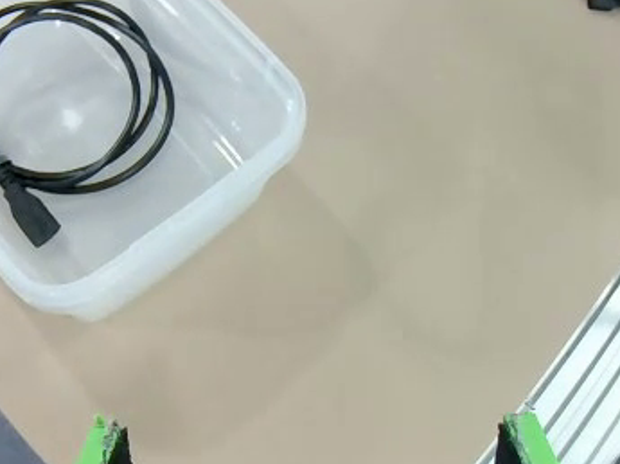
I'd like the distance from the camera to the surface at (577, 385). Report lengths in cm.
62.7
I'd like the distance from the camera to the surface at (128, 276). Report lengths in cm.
34.6
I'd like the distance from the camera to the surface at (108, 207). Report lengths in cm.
46.7
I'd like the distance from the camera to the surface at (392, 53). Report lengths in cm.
56.7
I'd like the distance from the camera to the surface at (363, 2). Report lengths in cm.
58.6
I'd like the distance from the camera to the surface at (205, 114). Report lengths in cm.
50.0
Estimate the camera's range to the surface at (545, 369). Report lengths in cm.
47.1
